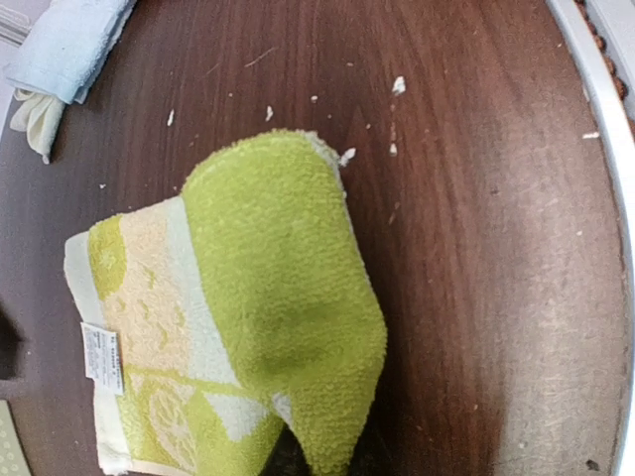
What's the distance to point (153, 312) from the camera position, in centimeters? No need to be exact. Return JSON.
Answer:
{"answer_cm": 12}
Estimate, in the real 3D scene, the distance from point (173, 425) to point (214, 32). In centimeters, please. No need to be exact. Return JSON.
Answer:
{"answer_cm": 19}
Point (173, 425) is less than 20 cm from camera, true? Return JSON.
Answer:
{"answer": true}
